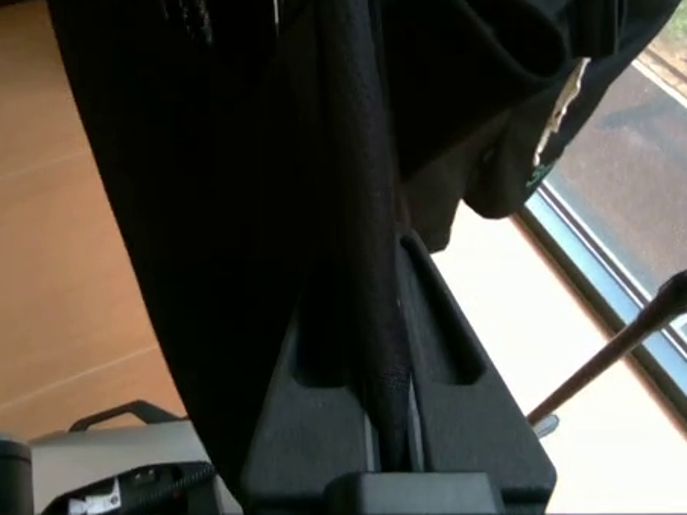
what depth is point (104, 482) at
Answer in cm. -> Roughly 88.6 centimeters.
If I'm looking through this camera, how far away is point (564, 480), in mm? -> 1078 millimeters from the camera.
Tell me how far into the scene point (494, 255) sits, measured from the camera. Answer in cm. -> Around 137.9 centimeters.
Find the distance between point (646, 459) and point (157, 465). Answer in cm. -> Best guess: 104.6 centimeters.
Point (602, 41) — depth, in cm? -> It's about 41.4 centimeters away.
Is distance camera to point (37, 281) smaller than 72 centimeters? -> No
